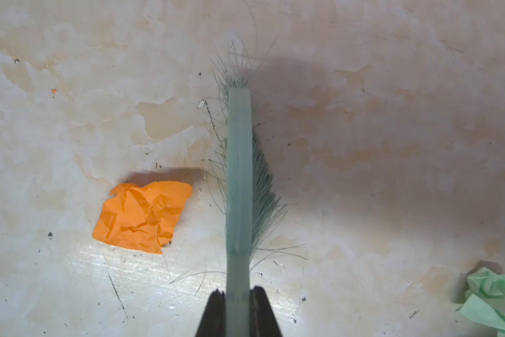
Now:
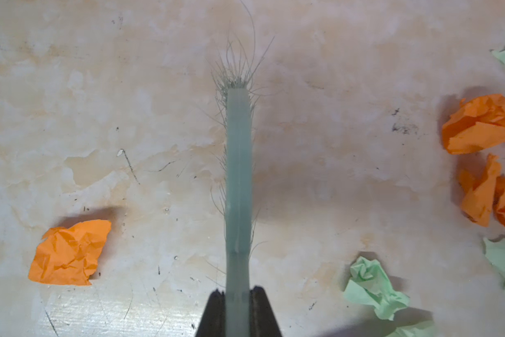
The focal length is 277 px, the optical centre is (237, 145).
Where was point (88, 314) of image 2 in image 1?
[155, 284]
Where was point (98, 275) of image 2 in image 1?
[169, 244]
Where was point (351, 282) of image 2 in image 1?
[473, 296]
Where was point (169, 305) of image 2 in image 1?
hidden
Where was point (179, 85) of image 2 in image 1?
[279, 27]
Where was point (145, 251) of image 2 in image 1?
[223, 223]
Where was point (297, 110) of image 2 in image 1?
[424, 76]
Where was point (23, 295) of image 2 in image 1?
[84, 253]
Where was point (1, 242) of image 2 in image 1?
[61, 191]
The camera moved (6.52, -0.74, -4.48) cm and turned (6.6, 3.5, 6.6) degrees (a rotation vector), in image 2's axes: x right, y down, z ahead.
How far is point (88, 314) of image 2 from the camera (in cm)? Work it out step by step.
In image 1: (155, 284)
Lens distortion: small, but non-square pixels can throw off triangulation
Depth by eye: about 23.2 cm
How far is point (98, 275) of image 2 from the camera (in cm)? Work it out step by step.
In image 1: (169, 244)
Lens distortion: small, but non-square pixels can throw off triangulation
Depth by eye: about 23.6 cm
